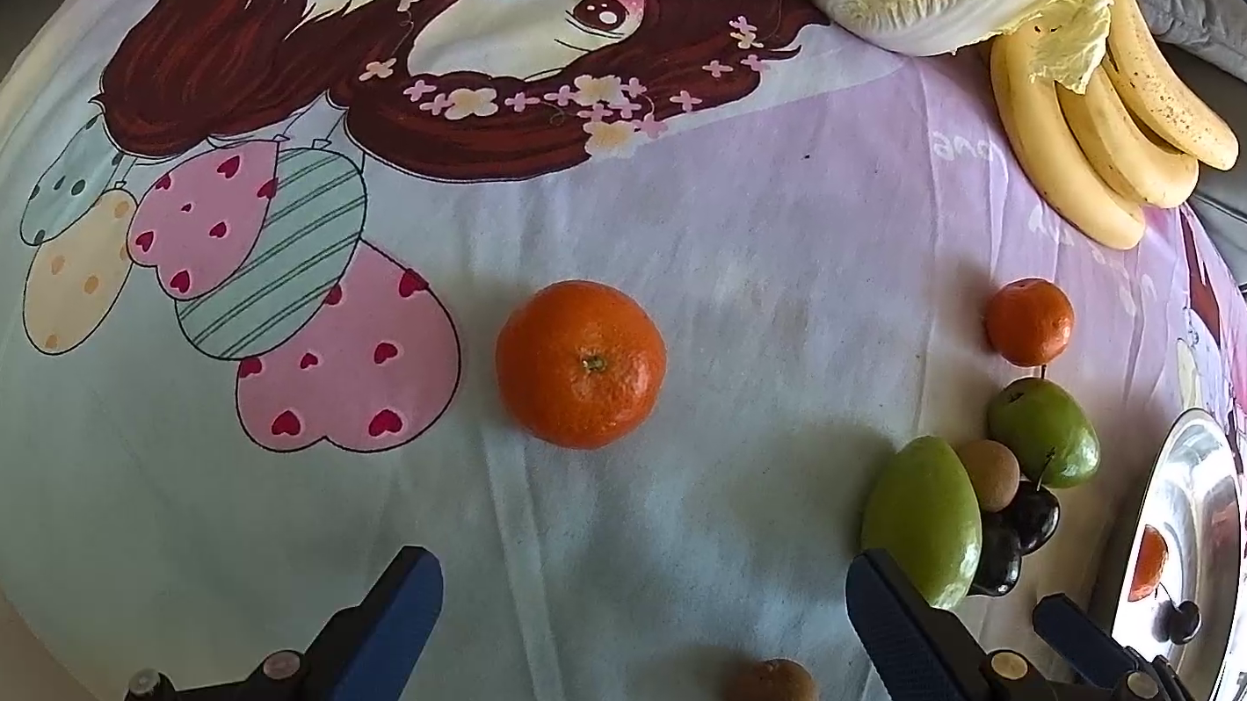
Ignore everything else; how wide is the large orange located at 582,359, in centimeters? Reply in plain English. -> The large orange located at 582,359 is approximately 3.8 cm in width.
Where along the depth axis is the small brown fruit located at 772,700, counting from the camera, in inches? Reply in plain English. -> Looking through the camera, the small brown fruit located at 772,700 is about 4.8 in away.
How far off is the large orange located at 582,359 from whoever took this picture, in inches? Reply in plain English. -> Along the camera's viewing axis, the large orange located at 582,359 is 4.4 in out.
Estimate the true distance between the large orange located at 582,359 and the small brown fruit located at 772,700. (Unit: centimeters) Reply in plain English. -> In the real scene, the large orange located at 582,359 and the small brown fruit located at 772,700 are separated by 9.8 cm, point to point.
